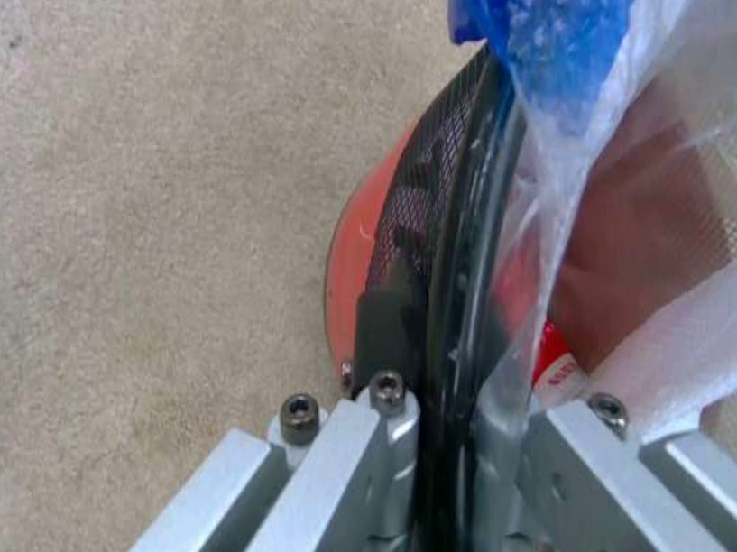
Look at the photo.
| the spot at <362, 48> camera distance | 425 mm |
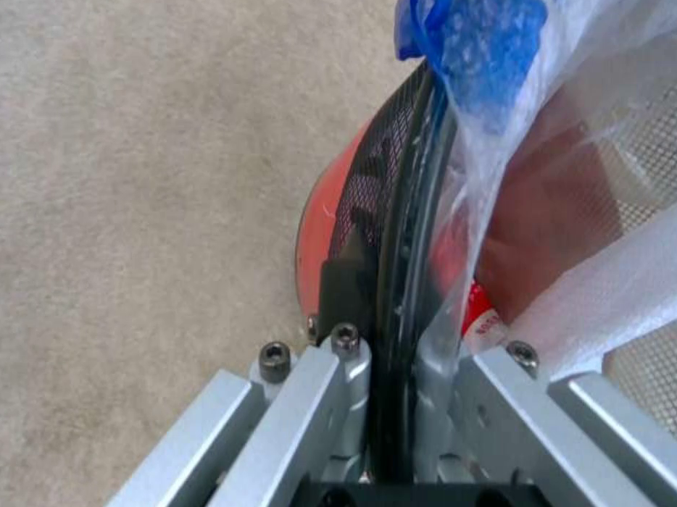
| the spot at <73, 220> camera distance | 351 mm |
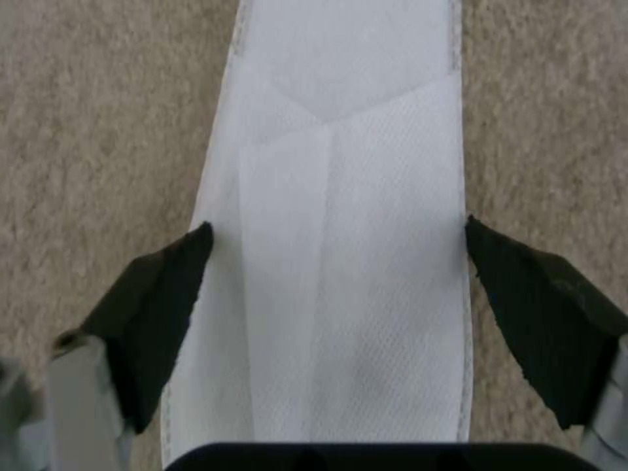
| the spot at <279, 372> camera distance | 125 mm |
